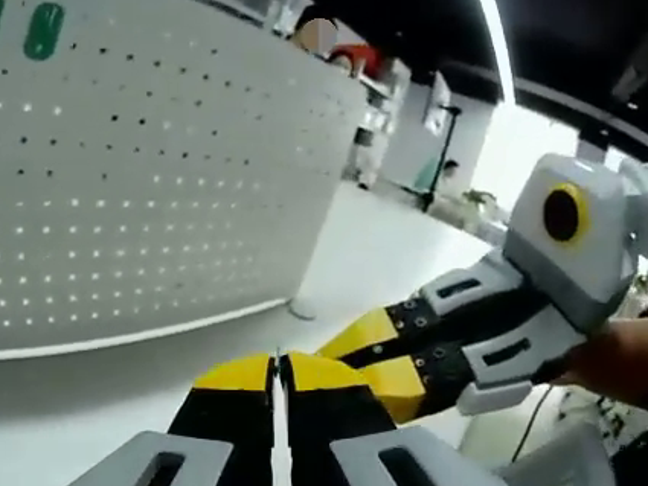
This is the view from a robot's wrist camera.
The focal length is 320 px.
camera range to the spot at pixel (x=168, y=404): 276 mm
the spot at pixel (x=520, y=64) depth estimate: 3384 mm
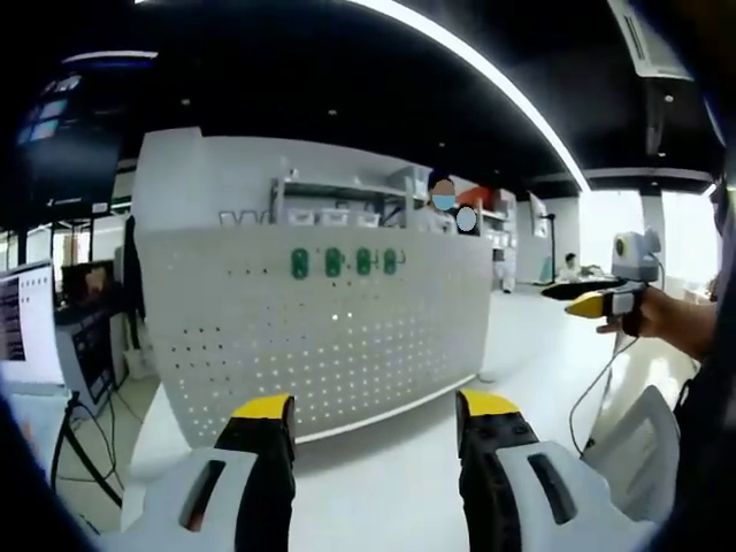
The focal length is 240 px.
camera range to the white table at (x=397, y=477): 284 mm
the white perforated mounting plate at (x=334, y=339) depth estimate: 380 mm
